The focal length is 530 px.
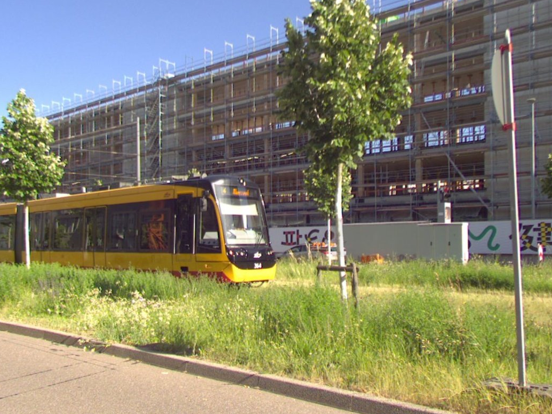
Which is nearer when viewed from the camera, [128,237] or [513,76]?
[513,76]

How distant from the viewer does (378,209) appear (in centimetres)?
4501

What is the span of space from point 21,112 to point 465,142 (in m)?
36.0

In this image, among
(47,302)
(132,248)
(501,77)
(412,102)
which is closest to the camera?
(501,77)

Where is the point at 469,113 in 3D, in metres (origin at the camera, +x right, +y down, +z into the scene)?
(15.89, -7.43, 45.42)

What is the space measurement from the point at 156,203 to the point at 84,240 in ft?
17.1

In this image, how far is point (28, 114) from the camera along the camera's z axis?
566 inches

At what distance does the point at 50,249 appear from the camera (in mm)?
20643

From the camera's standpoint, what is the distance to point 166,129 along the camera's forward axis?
64845 millimetres

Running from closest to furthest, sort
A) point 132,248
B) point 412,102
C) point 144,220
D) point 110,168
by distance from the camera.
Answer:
point 412,102, point 132,248, point 144,220, point 110,168

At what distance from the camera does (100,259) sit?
59.3 feet

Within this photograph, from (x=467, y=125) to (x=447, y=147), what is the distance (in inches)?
292

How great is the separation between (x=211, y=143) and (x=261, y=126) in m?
7.23

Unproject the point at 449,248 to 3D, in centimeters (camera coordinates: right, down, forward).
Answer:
(777, 181, 2446)

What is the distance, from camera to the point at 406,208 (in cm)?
4352

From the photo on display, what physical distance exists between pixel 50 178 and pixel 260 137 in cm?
4077

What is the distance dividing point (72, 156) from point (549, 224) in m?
62.4

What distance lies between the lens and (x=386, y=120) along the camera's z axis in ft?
26.8

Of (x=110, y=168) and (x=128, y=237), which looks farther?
(x=110, y=168)

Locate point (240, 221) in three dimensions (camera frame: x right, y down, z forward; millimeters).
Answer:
(-1136, 447, 16806)

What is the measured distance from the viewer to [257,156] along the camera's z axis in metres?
61.9

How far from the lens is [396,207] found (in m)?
45.8

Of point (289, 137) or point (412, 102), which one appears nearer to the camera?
point (412, 102)
